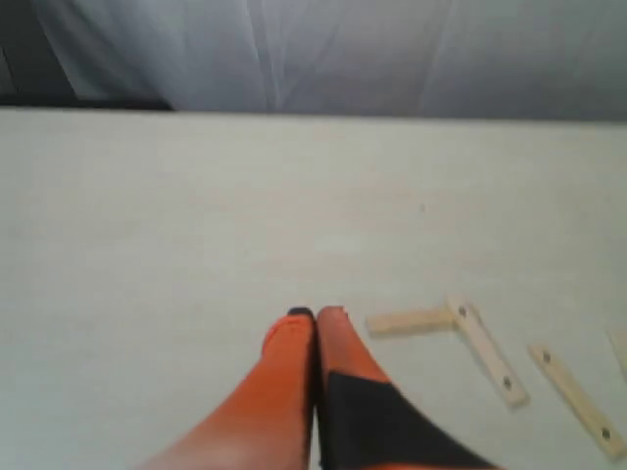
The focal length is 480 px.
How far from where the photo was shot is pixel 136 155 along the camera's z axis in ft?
1.93

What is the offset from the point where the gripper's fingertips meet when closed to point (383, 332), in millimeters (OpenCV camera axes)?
(65, 79, 328)

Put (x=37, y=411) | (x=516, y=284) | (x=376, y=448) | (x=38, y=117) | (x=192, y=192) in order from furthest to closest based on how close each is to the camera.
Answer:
(x=38, y=117), (x=192, y=192), (x=516, y=284), (x=37, y=411), (x=376, y=448)

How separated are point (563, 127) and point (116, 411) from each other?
0.72 m

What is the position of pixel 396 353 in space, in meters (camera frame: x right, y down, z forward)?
(0.076, 0.127, 0.436)

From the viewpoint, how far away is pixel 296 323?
0.345 ft

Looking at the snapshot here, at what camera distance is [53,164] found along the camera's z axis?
558mm

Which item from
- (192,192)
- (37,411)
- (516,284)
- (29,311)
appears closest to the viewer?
(37,411)

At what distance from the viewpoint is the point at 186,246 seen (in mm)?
498

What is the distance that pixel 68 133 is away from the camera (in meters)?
0.60

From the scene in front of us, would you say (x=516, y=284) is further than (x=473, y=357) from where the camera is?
Yes

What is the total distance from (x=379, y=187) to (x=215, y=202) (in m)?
0.20

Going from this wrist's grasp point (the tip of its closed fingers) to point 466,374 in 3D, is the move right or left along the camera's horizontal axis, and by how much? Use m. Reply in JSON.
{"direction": "right", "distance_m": 0.136}

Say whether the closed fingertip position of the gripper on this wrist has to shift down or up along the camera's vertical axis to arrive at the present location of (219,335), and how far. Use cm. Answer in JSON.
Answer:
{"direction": "down", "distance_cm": 7.7}

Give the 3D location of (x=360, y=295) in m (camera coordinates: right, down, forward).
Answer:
(0.048, 0.082, 0.479)

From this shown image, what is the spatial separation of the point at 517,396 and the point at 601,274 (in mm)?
206

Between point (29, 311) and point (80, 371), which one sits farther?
point (29, 311)

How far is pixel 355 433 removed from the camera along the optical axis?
67mm

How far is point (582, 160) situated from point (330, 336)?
2.353ft

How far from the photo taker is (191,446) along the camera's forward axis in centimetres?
6.3

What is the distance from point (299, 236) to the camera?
52.5 cm

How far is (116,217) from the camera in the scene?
0.51 metres

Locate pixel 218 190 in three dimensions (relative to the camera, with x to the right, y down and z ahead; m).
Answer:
(-0.108, -0.026, 0.562)

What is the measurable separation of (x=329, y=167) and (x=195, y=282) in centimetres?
23.7

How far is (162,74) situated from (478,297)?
61.7 cm

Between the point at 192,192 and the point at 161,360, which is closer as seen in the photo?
the point at 161,360

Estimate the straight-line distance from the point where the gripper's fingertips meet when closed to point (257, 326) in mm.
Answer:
334
